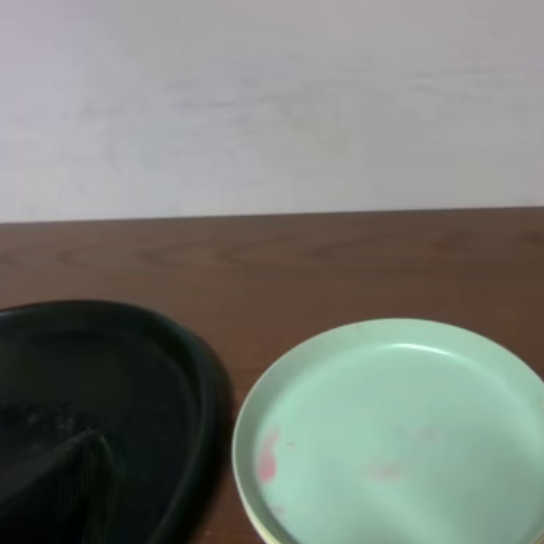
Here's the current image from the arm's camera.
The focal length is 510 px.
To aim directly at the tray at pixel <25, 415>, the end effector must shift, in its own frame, down.
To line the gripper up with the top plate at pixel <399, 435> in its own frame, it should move 29 mm right and 141 mm down.
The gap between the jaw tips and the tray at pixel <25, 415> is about 352 mm.
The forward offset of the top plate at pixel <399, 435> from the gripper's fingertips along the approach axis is 167 mm.
